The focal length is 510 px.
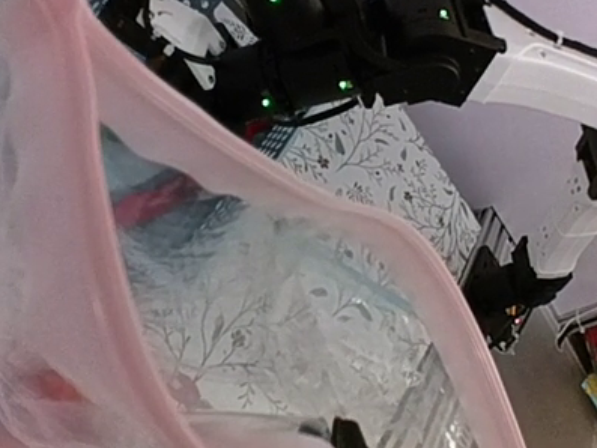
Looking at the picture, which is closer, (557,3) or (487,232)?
(557,3)

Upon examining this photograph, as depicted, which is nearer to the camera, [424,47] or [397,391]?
[424,47]

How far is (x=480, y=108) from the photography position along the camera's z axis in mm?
801

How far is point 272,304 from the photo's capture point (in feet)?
1.55

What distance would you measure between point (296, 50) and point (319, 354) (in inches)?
11.61

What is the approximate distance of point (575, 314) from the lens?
2.924 feet

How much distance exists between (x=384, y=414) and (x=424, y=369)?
0.306ft

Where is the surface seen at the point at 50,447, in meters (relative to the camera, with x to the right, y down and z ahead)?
(-0.154, 0.140, 0.275)

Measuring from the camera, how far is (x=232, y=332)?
431 millimetres

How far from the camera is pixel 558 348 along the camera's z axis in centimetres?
86.9

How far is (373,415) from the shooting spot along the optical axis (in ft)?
1.63

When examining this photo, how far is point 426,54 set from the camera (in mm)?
296

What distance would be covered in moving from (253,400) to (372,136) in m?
0.42

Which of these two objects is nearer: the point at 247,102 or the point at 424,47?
the point at 424,47

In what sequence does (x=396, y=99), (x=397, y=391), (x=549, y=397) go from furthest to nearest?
(x=549, y=397)
(x=397, y=391)
(x=396, y=99)

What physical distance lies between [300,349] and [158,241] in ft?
0.55

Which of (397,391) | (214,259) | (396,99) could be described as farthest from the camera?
(397,391)

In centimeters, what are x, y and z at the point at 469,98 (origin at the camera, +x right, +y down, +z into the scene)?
(11.5, -8.4, 32.4)

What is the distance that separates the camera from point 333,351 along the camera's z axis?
0.50m

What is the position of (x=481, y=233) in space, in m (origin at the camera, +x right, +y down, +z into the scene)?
(0.307, 0.019, 0.824)

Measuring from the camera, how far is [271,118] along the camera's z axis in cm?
36.3

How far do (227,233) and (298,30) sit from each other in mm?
218

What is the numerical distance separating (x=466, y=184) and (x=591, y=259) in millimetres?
275
